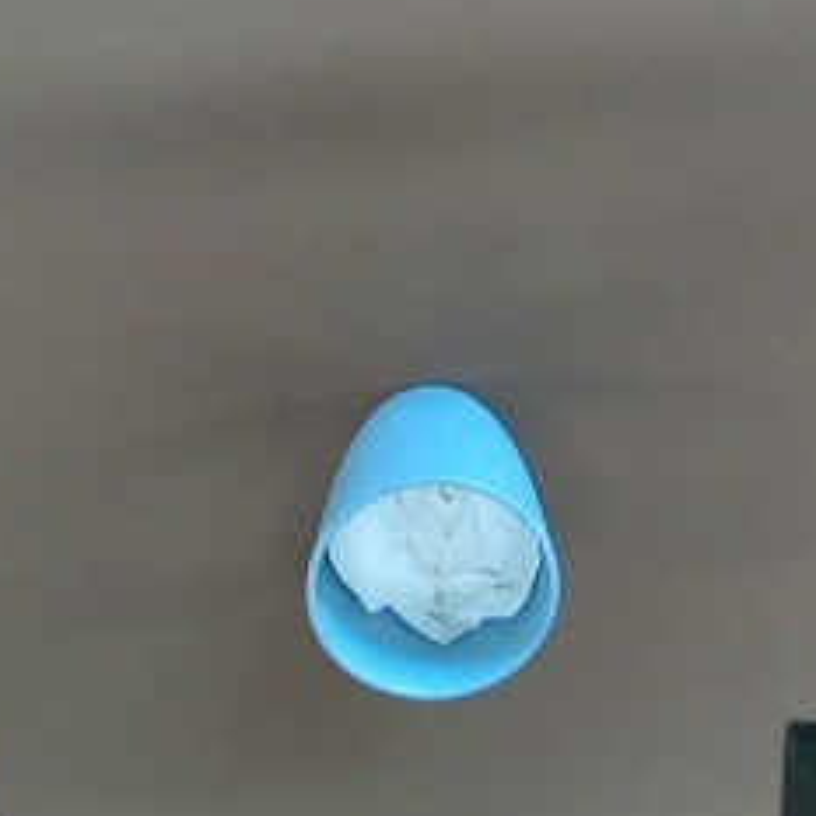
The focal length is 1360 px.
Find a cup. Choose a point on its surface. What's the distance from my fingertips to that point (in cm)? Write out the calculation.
Where the fingertips would meet: pixel (388, 752), depth ~ 16.4 cm
Cup: pixel (429, 436), depth ~ 44.9 cm
Ahead = object depth - fingertip depth = 44.9 - 16.4 = 28.5 cm
Right of the fingertips ~ -0.4 cm
Down from the fingertips ~ 0.3 cm
Straight-line distance = sqrt(ahead**2 + right**2 + down**2) = sqrt(28.5**2 + (-0.4)**2 + 0.3**2) = 28.5 cm
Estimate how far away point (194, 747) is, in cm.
55.4
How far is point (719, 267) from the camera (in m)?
0.50
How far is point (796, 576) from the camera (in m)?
0.54
